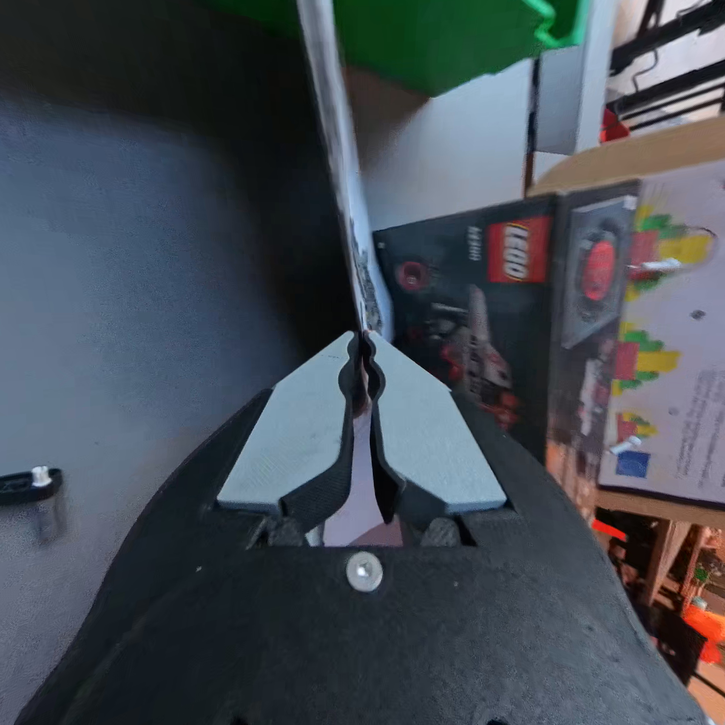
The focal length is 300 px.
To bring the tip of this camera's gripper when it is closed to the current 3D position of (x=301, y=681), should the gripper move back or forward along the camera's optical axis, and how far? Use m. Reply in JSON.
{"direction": "back", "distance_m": 0.114}

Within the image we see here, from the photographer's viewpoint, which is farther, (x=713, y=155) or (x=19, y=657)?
(x=713, y=155)

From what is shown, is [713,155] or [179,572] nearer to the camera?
[179,572]

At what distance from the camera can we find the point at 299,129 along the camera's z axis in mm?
195

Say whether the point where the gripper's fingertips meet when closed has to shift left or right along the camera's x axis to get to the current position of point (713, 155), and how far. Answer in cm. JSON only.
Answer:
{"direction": "right", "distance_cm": 22.1}

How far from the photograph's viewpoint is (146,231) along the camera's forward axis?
163 millimetres

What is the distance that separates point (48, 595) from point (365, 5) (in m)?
0.36

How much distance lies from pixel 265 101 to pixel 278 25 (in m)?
0.04

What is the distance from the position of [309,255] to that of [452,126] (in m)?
0.18

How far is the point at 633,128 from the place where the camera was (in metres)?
1.68

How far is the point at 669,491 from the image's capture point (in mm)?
290

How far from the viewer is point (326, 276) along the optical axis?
0.745 feet

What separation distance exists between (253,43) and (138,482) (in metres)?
0.26

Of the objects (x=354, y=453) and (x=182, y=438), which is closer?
(x=182, y=438)

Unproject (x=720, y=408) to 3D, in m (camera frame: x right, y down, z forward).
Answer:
(0.289, 0.037, 0.245)

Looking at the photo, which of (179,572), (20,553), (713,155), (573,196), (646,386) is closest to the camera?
(179,572)

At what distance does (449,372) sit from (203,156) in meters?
0.20

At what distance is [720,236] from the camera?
20.5 cm

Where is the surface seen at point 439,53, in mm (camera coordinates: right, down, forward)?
(47, -189, 186)

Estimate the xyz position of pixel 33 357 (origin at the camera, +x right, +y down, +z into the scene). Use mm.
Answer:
(-161, -3, 149)

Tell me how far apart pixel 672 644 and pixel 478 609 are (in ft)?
16.98

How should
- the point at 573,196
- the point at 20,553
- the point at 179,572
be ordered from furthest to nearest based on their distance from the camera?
the point at 20,553
the point at 573,196
the point at 179,572

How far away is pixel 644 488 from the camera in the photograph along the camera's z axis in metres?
0.30

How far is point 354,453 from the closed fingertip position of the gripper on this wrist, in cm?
16.0

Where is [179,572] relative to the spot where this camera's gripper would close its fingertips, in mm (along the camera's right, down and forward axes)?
(-31, 50, -100)

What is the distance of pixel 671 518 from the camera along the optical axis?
0.30 meters

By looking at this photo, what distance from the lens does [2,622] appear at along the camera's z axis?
0.16 m
